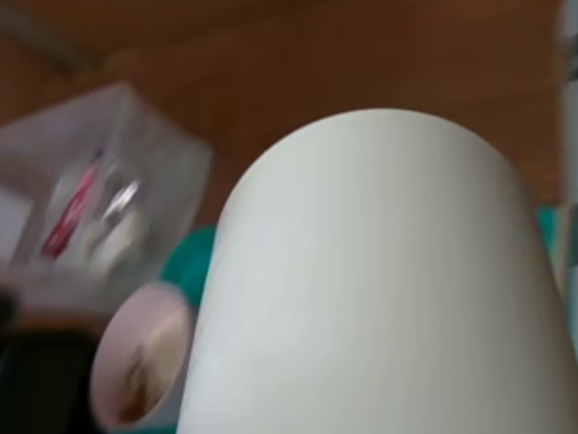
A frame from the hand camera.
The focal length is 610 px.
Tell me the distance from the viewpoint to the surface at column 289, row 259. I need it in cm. 8.9 centimetres
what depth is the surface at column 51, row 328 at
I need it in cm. 71.2 centimetres
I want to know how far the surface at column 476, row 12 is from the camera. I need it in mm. 487 millimetres
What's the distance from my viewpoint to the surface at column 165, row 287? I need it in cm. 53.9 centimetres
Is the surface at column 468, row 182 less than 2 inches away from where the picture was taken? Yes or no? No
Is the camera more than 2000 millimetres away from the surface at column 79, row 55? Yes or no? No
